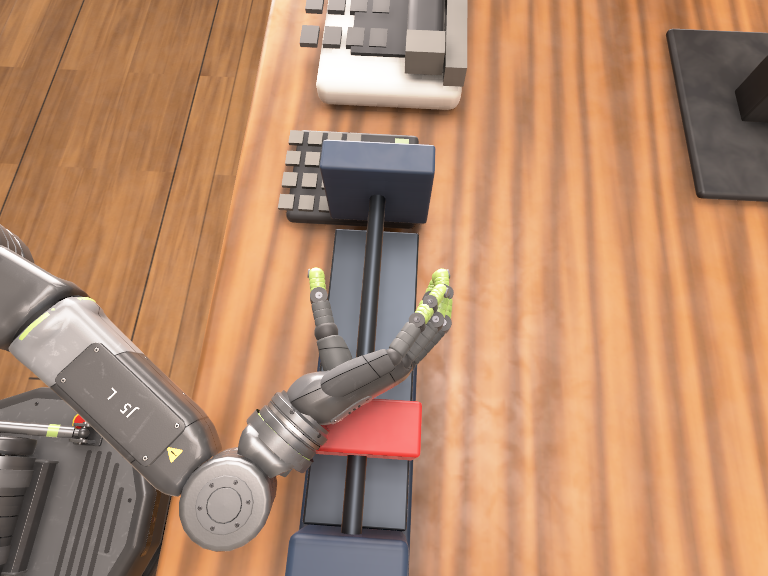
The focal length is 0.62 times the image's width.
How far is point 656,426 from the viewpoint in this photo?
586mm

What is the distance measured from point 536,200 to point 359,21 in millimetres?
387

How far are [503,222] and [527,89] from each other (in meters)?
0.245

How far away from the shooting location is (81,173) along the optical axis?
1.590 metres

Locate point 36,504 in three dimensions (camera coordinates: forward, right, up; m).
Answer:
(0.979, -0.702, -0.437)

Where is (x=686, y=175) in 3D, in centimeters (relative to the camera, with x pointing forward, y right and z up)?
(71.2, 44.4, 16.5)

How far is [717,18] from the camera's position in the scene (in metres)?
0.822

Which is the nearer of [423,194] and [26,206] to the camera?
[423,194]

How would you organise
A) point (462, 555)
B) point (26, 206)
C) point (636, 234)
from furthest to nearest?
point (26, 206)
point (636, 234)
point (462, 555)

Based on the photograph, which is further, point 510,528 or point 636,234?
point 636,234

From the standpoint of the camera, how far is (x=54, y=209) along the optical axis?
154.2cm

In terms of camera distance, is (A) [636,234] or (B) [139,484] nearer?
(A) [636,234]

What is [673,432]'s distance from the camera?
58.3 cm

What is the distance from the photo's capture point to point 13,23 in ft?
5.997

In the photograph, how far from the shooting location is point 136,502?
101.0 centimetres

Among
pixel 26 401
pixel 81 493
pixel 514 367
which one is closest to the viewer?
pixel 514 367

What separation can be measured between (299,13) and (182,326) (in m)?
0.927

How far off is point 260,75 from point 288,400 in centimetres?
59.4

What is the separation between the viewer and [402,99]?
727 mm

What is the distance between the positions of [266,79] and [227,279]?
347mm

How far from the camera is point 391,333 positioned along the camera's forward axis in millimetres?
582

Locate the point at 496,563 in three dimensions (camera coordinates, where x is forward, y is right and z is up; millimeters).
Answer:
(535, 124, -304)

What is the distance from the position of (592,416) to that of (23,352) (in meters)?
0.583
